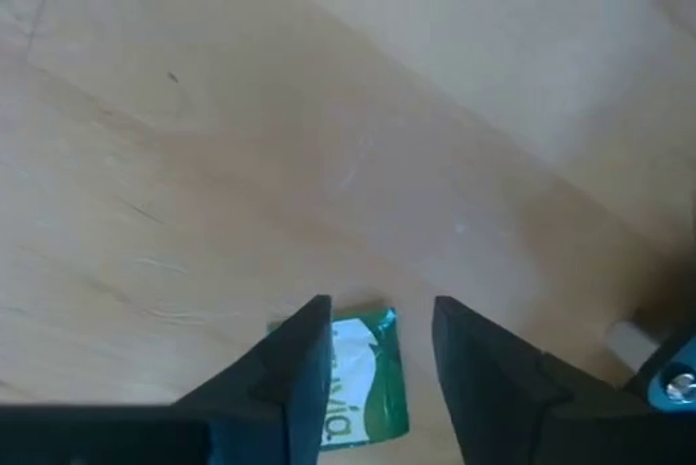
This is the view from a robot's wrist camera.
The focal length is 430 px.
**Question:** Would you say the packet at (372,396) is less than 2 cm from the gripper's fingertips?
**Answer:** no

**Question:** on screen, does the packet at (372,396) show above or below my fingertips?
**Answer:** below

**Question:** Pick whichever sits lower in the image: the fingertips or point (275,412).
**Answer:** point (275,412)

